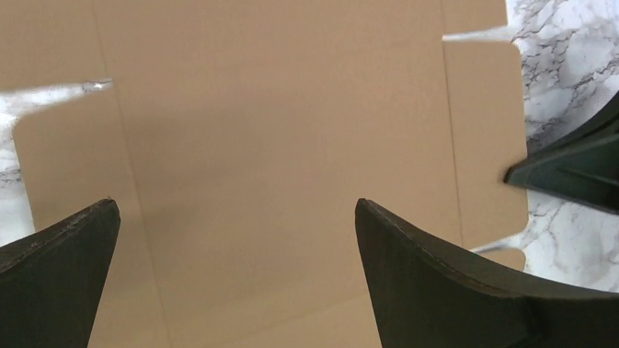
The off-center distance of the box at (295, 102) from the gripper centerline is 36 millimeters right.
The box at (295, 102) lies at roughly 275 millimeters from the camera.
